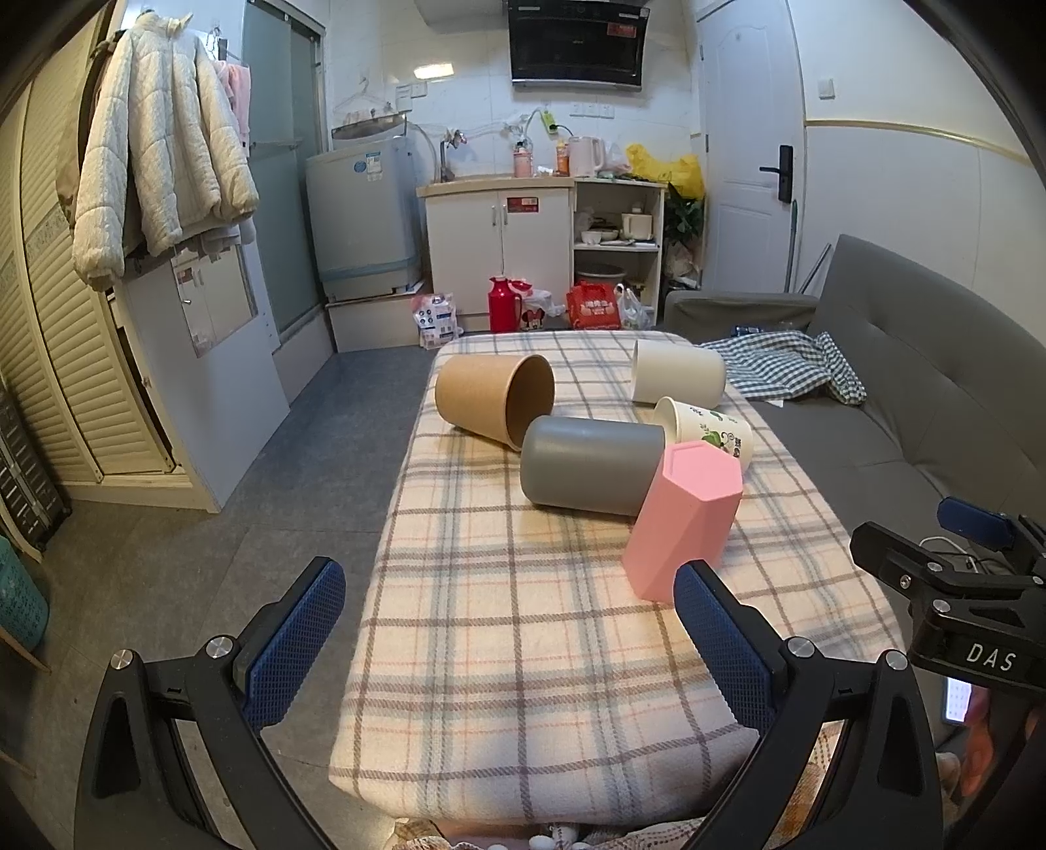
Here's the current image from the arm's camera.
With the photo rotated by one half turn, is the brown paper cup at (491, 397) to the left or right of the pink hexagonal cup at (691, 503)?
Right.

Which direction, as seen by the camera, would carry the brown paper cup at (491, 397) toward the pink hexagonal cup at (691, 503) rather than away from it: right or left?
Right.

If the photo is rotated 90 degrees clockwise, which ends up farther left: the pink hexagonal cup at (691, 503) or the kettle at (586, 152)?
The pink hexagonal cup.

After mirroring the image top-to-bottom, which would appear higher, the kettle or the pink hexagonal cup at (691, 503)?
The pink hexagonal cup.

